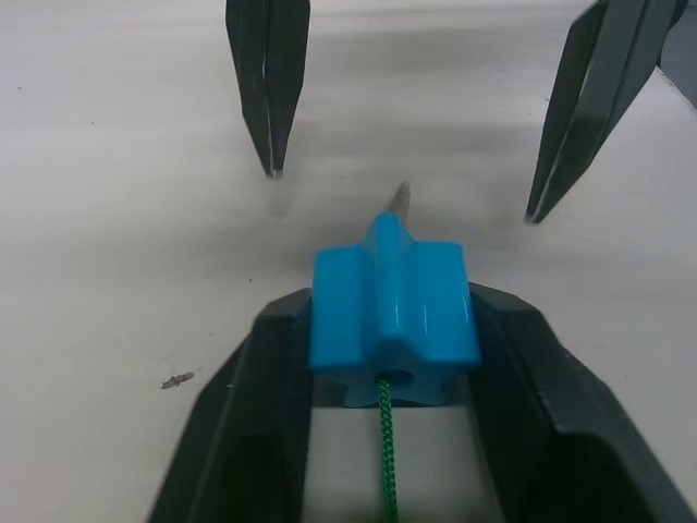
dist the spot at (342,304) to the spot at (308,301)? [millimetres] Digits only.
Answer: 8
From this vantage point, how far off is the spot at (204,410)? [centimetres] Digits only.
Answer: 6.5
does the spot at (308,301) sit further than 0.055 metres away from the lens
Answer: yep
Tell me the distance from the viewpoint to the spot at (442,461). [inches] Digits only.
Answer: 3.3
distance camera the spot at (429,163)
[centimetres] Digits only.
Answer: 14.0
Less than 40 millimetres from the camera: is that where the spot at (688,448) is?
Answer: nope
